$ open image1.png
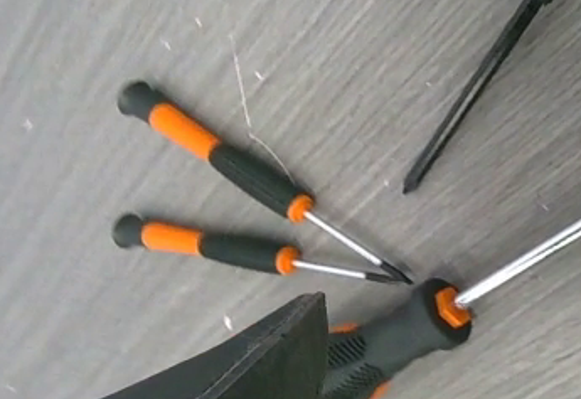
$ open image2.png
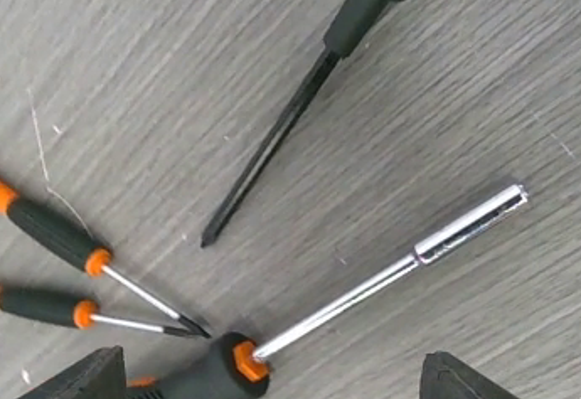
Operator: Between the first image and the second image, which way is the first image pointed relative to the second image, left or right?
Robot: left
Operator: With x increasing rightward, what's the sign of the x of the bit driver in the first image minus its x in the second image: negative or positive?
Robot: positive
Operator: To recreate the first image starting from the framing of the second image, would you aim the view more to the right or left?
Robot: left
